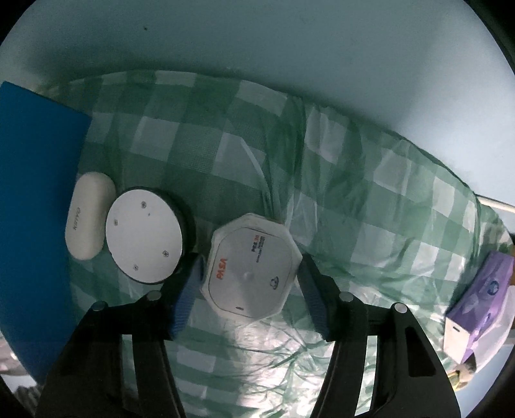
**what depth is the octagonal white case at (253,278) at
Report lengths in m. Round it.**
0.11 meters

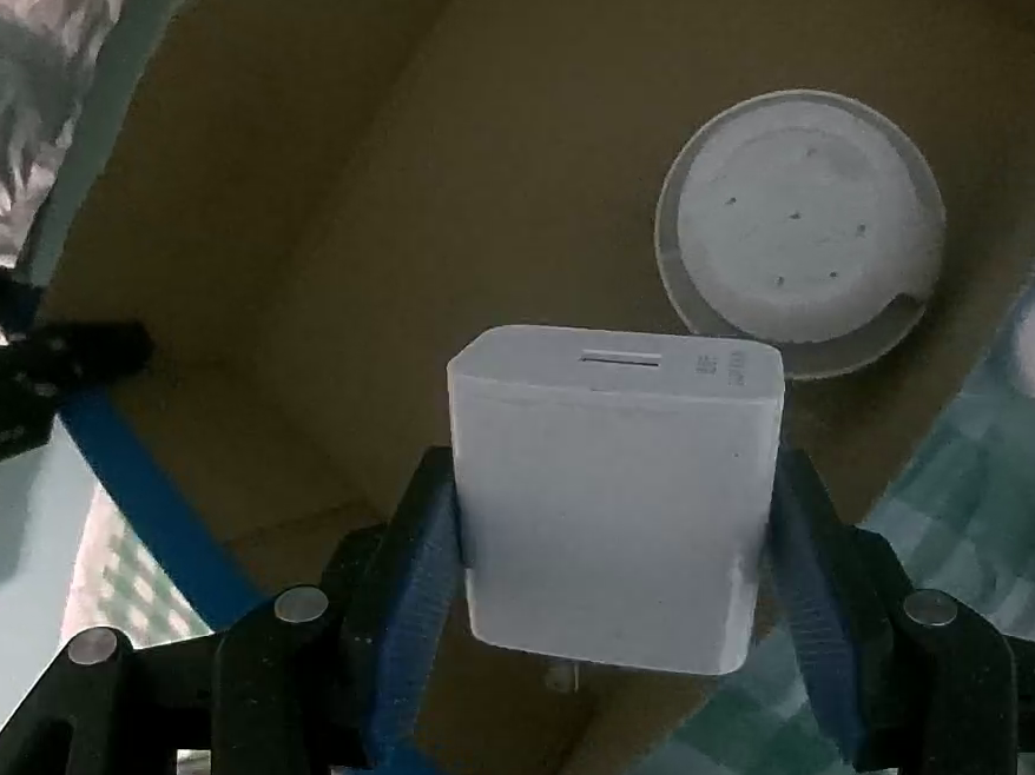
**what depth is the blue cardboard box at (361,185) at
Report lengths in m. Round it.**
0.28 meters

